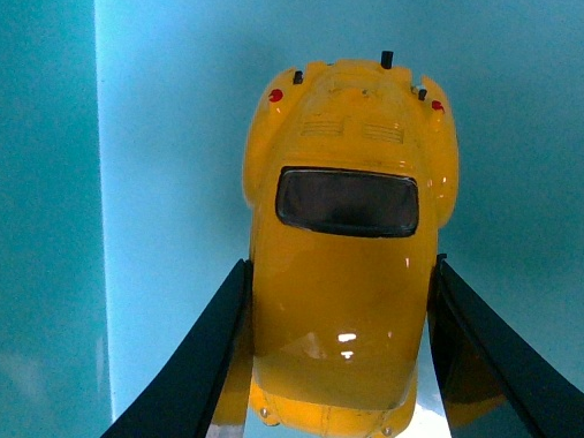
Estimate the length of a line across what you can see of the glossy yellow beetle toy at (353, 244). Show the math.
Physical span ≈ 3.4 cm
Opposite edges: (250, 244), (437, 244)
Span in the image = 437 - 250 = 187 px
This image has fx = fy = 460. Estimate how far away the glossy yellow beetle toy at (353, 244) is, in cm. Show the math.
Distance = focal length * physical span / span in the image = 460 * 3.4 / 187 = 8.4 cm
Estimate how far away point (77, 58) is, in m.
0.147
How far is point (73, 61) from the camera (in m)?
0.145
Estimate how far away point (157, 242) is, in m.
0.146
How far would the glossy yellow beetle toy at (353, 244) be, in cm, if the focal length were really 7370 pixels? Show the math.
Distance = focal length * physical span / span in the image = 7370 * 3.4 / 187 = 134.0 cm
